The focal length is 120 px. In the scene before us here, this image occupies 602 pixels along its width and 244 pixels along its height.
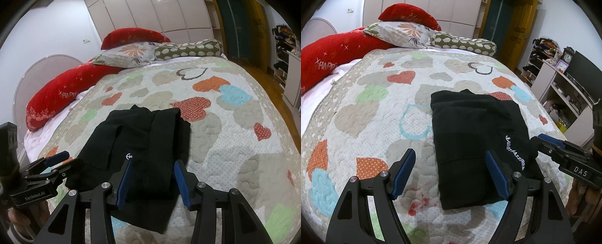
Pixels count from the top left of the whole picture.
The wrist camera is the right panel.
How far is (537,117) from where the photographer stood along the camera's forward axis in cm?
29.4

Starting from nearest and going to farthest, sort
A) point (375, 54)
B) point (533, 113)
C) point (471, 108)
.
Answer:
point (471, 108)
point (533, 113)
point (375, 54)

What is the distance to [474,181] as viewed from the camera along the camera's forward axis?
0.108m

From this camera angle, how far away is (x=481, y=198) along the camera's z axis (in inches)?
3.81

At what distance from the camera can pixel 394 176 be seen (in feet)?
0.233

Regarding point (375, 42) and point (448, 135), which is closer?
point (448, 135)

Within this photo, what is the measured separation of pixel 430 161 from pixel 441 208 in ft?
0.237

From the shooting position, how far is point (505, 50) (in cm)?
234.2

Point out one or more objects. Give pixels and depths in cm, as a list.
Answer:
- heart-patterned quilt [376,122]: 19.3 cm

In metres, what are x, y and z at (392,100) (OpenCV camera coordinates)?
(-0.132, -0.051, 0.238)

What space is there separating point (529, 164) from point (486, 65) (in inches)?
18.22

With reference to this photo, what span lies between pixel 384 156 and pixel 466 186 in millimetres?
128

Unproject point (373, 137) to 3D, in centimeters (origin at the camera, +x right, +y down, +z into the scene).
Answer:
(-13.3, 2.6, 17.0)

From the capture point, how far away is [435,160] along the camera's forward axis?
0.167m

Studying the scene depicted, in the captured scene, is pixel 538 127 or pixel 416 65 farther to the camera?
pixel 416 65

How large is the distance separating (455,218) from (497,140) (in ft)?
0.417

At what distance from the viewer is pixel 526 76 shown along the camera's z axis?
1832mm

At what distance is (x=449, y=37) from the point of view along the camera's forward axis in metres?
0.549
